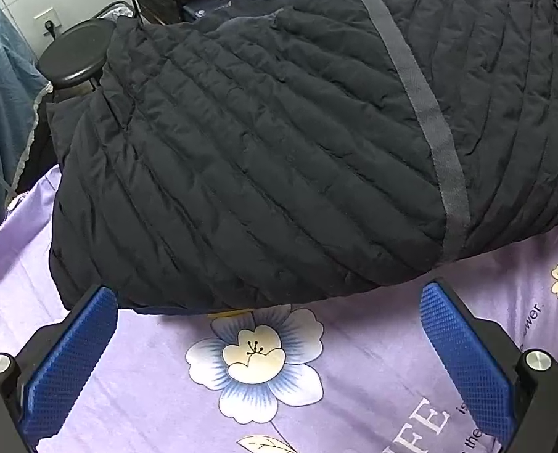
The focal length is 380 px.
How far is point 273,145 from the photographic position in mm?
218

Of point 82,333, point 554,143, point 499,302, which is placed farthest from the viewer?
point 499,302

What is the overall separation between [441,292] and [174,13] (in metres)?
1.085

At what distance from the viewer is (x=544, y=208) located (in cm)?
20.8

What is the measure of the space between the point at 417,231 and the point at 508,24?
0.561 feet

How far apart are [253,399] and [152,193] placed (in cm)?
24.0

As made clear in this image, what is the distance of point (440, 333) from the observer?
9.9cm

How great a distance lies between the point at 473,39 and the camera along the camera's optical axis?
204mm

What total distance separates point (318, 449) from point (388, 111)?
30.8 cm

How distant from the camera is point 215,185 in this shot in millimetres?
214

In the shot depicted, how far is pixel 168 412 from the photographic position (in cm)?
34.6

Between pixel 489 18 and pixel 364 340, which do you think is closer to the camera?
pixel 489 18

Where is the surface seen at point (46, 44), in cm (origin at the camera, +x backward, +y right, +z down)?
(-119.2, -95.9, -71.1)

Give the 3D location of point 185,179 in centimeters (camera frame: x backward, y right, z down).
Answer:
(-21.6, -5.5, -2.7)

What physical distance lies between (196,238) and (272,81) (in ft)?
0.380

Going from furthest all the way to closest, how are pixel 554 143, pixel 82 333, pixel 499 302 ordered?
pixel 499 302, pixel 554 143, pixel 82 333

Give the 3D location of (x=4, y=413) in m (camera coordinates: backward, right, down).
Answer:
(-0.053, -0.053, 0.040)

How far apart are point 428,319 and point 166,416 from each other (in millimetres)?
332

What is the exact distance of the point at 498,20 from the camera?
205mm

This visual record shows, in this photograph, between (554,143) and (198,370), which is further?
(198,370)

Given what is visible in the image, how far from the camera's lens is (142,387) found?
0.358 meters

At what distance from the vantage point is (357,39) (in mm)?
221
